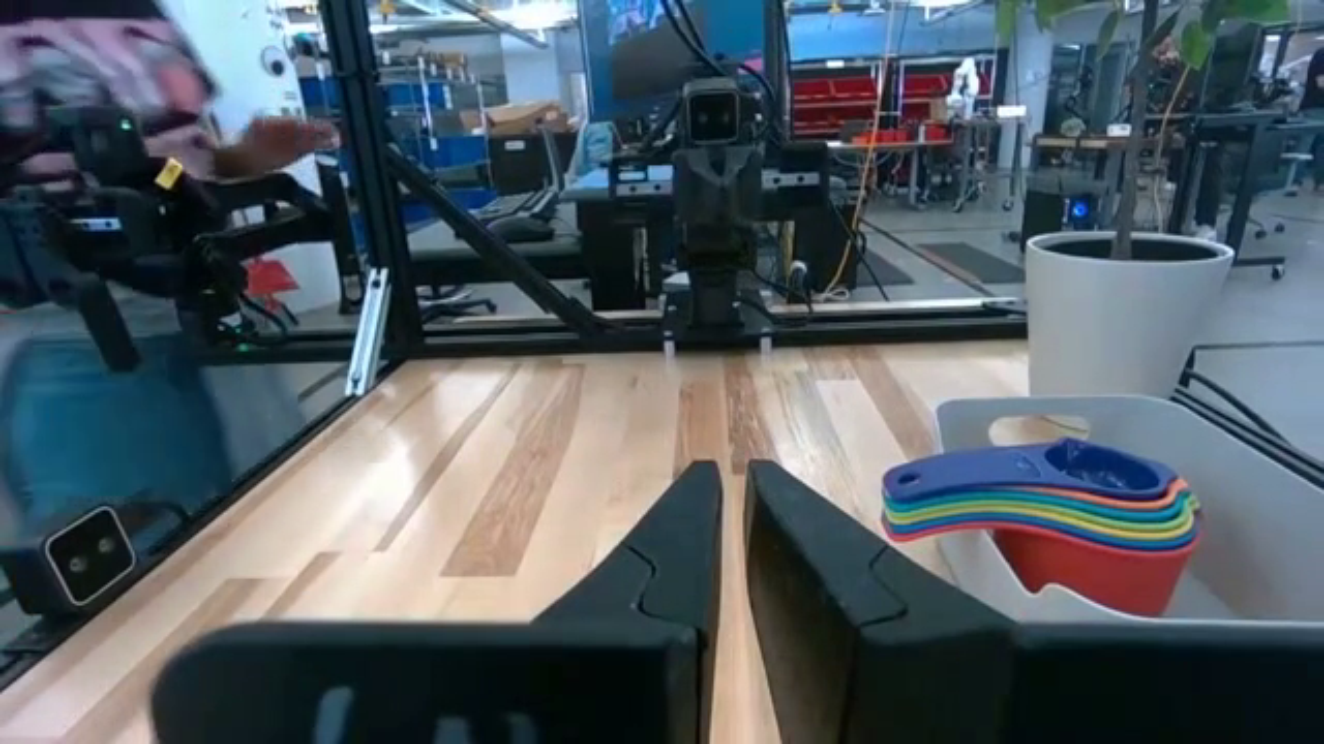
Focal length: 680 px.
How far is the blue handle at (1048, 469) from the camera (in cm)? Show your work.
Real size ≈ 12.7 cm
Endpoints: (892, 471), (1167, 468)
Size in pixels = sqrt((1167 - 892)^2 + (471 - 468)^2) = 275 px
Depth = focal length * real size / size in pixels = 680 * 12.7 / 275 = 31.4 cm
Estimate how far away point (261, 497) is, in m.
0.491
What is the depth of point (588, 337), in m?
0.784
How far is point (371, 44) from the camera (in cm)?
67.3
